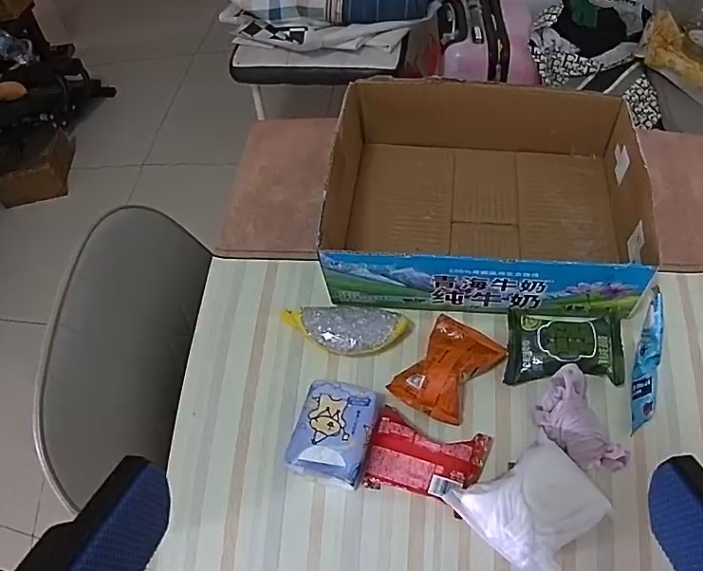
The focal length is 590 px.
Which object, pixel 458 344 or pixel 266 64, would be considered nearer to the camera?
pixel 458 344

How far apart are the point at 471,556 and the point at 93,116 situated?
2155 millimetres

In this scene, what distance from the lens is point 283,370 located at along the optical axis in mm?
637

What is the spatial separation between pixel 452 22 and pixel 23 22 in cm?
165.3

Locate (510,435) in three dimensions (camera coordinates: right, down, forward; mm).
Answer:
(163, 156, 576)

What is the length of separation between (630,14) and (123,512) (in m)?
1.684

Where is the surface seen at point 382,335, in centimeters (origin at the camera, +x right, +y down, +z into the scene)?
(3.3, 5.2, 61.4)

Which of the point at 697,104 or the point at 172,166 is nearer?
the point at 697,104

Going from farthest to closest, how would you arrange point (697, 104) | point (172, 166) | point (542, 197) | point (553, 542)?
1. point (172, 166)
2. point (697, 104)
3. point (542, 197)
4. point (553, 542)

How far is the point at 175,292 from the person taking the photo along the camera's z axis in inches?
27.28

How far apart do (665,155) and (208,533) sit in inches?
30.75

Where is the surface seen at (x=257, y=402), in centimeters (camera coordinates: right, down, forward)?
(-10.3, 12.6, 62.1)

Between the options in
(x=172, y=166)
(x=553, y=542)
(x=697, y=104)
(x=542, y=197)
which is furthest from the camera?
(x=172, y=166)

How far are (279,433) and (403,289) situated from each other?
20.1cm

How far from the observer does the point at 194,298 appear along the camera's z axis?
0.719 meters

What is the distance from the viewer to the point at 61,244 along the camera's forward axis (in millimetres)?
1749

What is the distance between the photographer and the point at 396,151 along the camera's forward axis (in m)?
0.772

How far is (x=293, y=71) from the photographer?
141.5 centimetres

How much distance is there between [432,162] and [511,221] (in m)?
0.136

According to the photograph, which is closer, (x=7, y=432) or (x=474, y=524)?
(x=474, y=524)

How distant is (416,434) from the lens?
55.5cm

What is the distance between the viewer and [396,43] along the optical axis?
1390 millimetres

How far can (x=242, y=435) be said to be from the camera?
603mm
